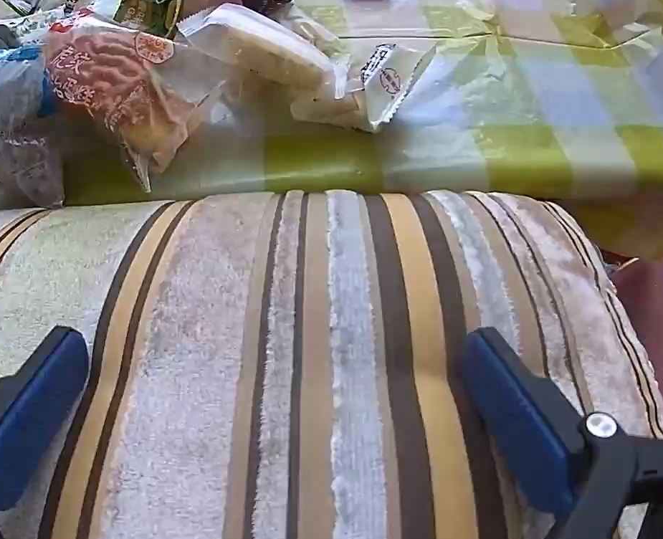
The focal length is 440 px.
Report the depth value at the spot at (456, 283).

0.134 m

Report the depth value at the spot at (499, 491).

0.093 m

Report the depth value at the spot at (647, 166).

0.227 m

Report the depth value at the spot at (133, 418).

0.096 m

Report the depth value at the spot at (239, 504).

0.086 m

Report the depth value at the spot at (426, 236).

0.148 m

